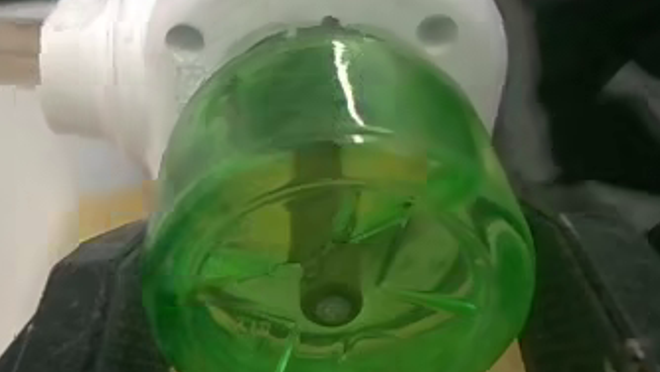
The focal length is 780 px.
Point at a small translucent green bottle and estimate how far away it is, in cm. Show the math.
Location: (340, 264)
Endpoints: (147, 312), (494, 158)
Apparent span = sqrt((494 - 147)^2 + (312 - 158)^2) = 380 px
Real span: about 4.0 cm
Depth = focal length * real span / apparent span = 780 * 4.0 / 380 = 8.2 cm
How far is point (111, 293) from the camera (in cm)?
7.8
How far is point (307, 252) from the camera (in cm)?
8.1
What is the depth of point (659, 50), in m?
0.858
